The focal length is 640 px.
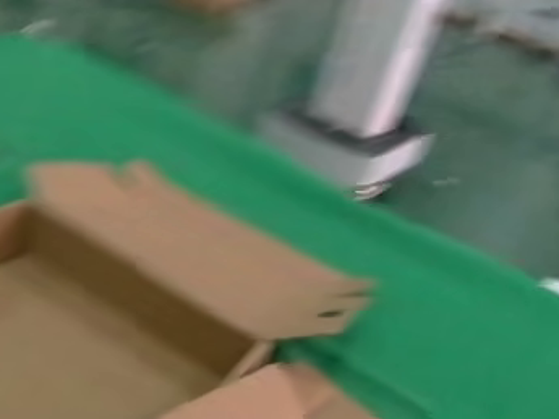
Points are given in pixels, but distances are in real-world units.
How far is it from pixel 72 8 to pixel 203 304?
4.30 metres

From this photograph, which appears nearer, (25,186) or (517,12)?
(25,186)

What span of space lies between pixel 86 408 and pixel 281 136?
214.9cm

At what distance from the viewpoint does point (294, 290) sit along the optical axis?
61.5 centimetres

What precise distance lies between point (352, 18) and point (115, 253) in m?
2.15

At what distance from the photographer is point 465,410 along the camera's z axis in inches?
21.66

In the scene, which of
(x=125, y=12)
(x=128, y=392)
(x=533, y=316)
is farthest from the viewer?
(x=125, y=12)

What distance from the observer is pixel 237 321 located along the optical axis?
0.48 meters

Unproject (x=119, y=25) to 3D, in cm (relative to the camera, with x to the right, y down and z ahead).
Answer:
(-110.8, -128.0, 424.8)

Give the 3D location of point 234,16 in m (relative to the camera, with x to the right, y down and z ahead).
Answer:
(-0.379, -1.595, 5.189)

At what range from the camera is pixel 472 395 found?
570mm

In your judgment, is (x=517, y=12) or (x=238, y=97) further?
(x=517, y=12)

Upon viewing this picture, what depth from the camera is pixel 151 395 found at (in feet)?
1.50

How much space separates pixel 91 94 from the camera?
91.7 centimetres

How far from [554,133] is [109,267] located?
14.228 feet

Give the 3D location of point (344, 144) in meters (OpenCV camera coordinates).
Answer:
(0.242, -0.252, 2.504)

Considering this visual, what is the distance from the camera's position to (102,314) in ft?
1.68

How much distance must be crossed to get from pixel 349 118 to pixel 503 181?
45.58 inches

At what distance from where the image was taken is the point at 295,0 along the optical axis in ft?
20.01

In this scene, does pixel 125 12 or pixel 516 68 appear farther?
pixel 516 68

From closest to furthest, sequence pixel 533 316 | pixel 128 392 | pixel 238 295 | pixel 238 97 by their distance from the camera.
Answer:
1. pixel 128 392
2. pixel 238 295
3. pixel 533 316
4. pixel 238 97

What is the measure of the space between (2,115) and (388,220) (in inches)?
19.85

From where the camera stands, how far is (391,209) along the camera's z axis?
278.6 centimetres
